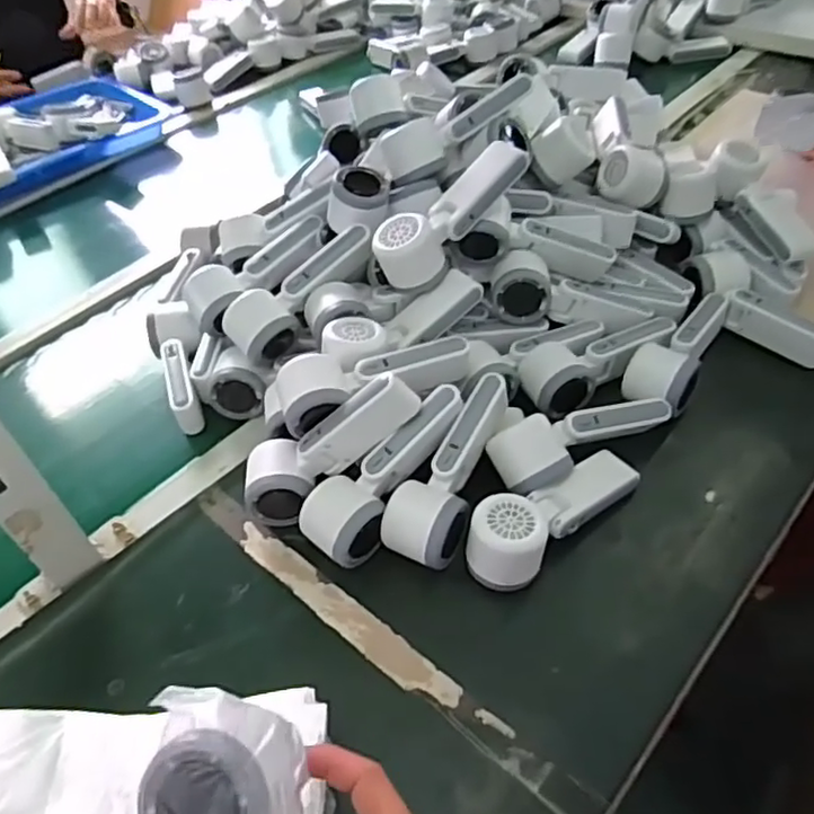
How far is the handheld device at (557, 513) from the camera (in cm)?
55.2
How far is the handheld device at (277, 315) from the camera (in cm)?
66.8
